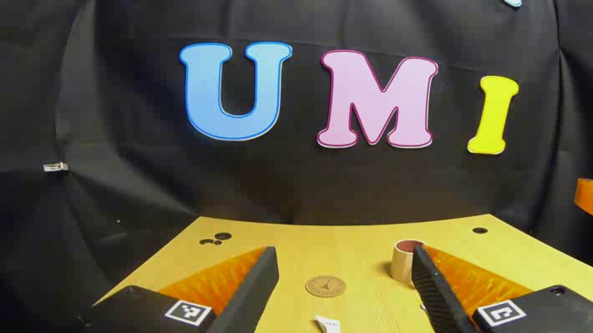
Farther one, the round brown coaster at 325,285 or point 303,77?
point 303,77

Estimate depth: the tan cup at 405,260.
Depth: 52.2 centimeters.

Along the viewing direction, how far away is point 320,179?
Roughly 81.6 centimeters from the viewpoint.

